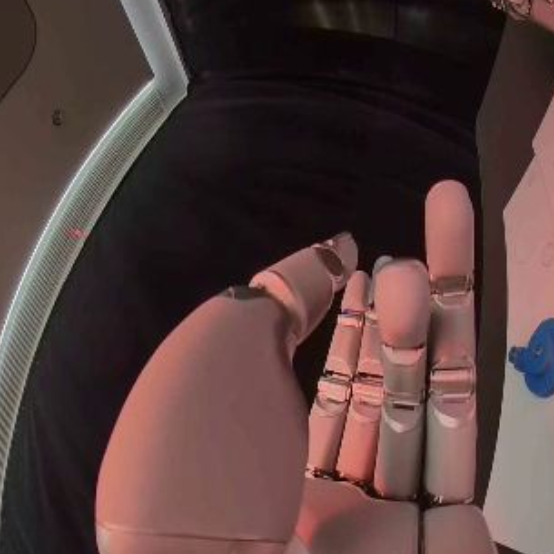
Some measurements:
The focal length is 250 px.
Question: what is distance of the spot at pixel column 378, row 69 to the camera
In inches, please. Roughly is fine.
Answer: Around 42 in.

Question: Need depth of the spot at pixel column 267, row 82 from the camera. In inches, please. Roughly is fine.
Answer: It's about 57 in away.

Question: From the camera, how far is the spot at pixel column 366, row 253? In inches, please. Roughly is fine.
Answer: 28 in.

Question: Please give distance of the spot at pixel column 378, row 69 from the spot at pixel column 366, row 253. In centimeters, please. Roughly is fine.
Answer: About 91 cm, straight-line.

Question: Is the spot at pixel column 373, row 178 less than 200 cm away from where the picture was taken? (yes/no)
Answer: yes

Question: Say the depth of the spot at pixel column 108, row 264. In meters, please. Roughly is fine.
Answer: Estimated at 1.14 m.

